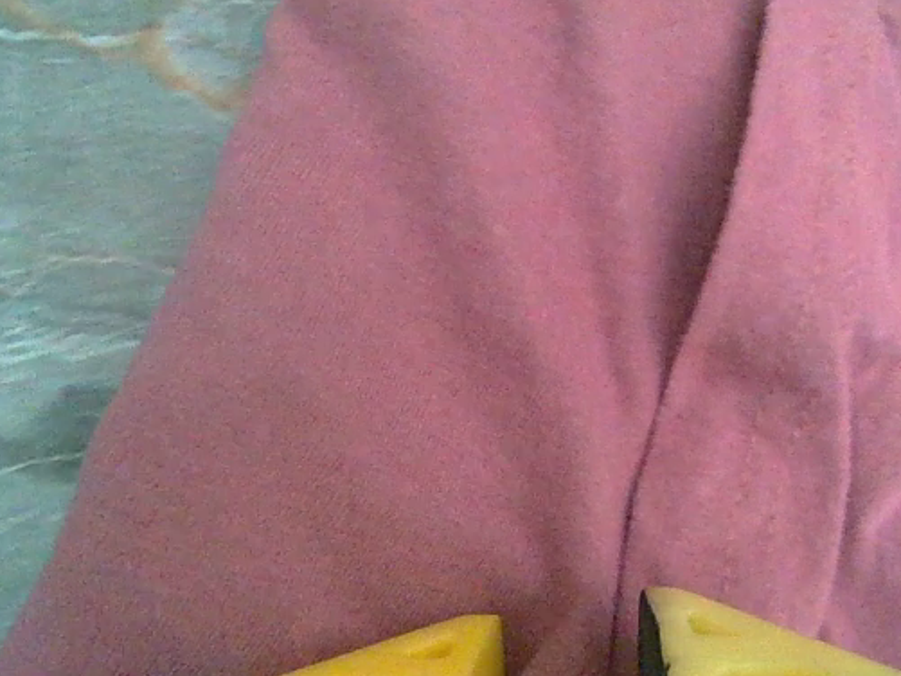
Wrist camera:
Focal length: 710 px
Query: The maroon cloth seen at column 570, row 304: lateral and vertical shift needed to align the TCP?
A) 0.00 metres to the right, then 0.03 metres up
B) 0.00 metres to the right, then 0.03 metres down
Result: A)
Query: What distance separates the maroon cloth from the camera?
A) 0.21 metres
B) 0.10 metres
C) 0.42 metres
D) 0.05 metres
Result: B)
